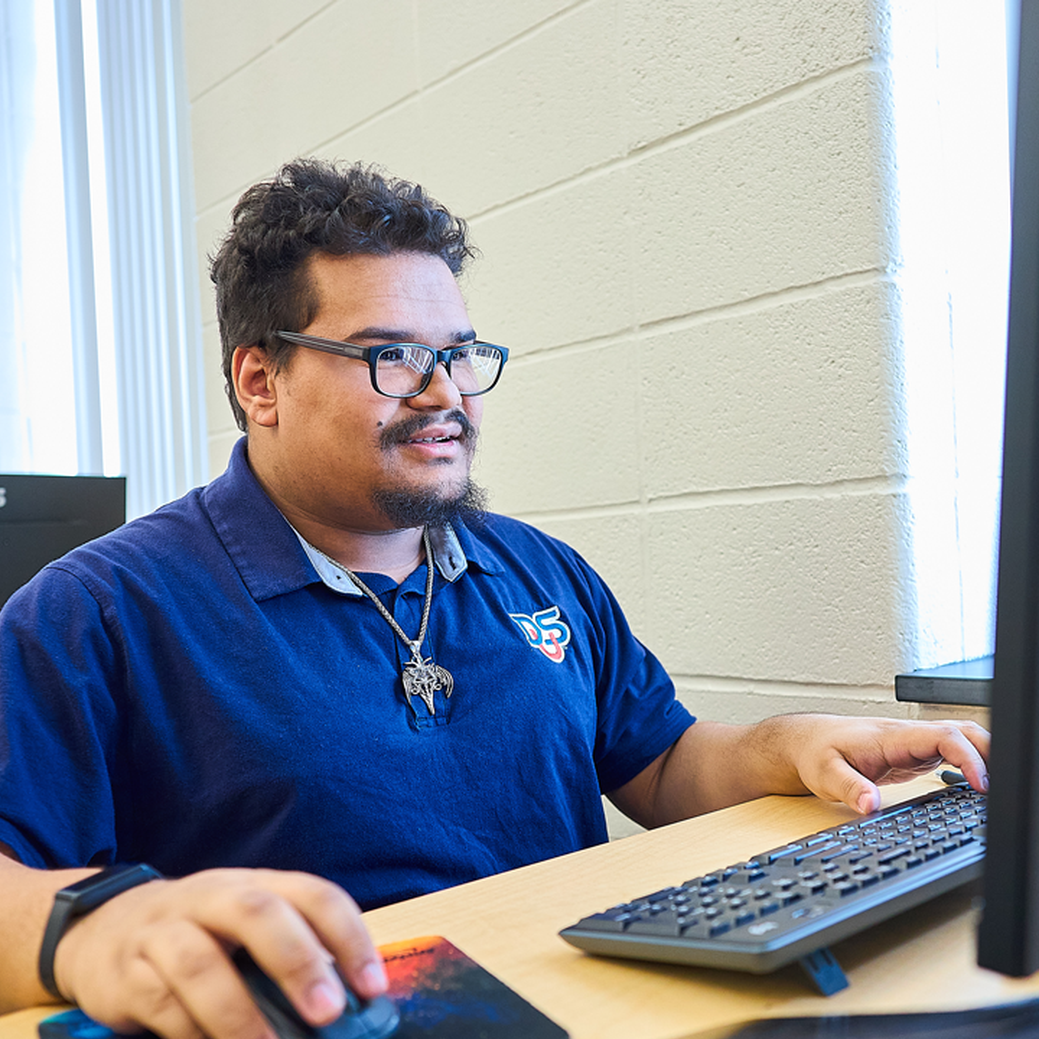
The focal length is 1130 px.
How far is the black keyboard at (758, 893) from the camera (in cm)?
67.1
